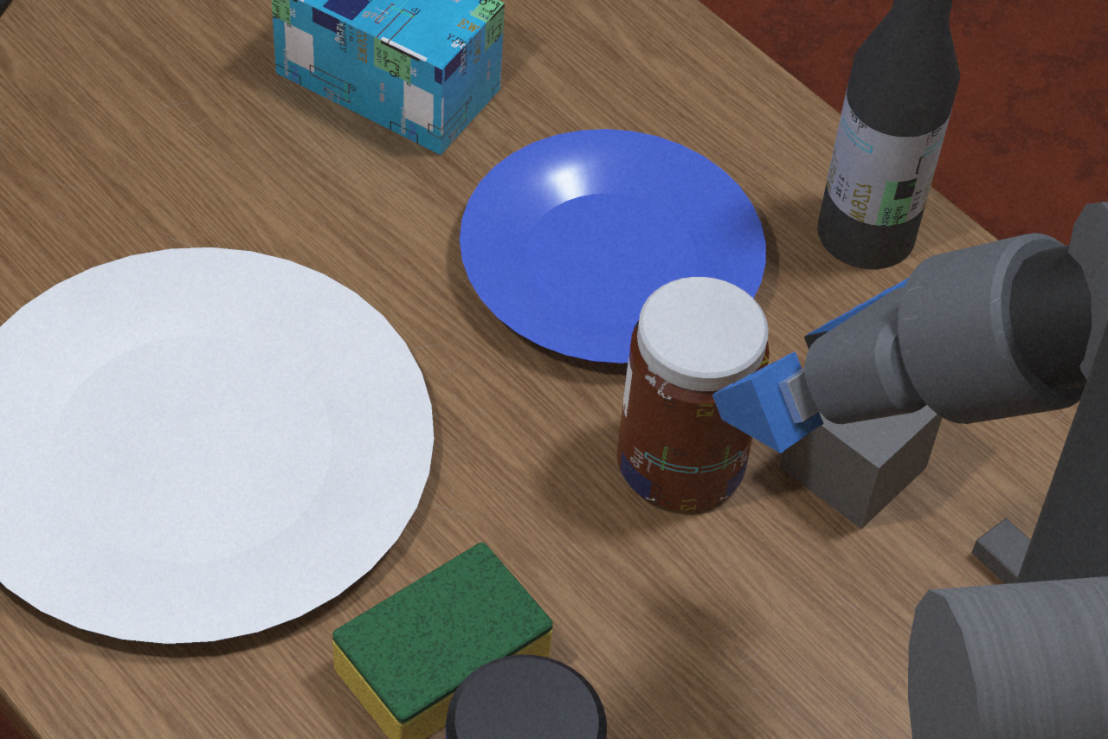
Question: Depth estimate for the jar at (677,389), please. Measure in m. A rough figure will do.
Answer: 1.2

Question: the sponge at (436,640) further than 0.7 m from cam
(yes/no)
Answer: Yes.

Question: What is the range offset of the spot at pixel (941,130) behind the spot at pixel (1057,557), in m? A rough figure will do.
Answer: 0.6

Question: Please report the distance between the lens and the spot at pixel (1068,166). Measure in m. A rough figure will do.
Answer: 2.5

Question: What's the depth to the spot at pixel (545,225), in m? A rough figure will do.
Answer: 1.4

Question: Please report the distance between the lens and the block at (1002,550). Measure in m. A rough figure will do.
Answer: 1.2

